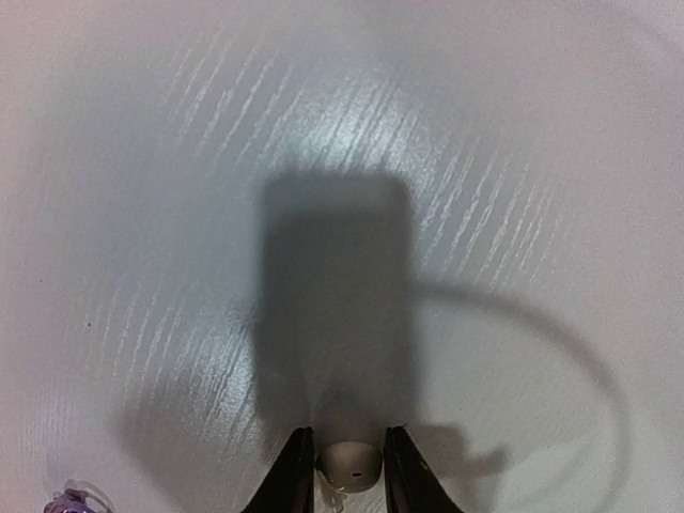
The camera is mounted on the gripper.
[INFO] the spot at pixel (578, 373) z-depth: 9cm
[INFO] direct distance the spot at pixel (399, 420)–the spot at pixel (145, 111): 11cm
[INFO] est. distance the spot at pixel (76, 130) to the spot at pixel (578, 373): 17cm
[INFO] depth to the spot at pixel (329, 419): 9cm
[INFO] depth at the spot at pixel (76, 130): 8cm
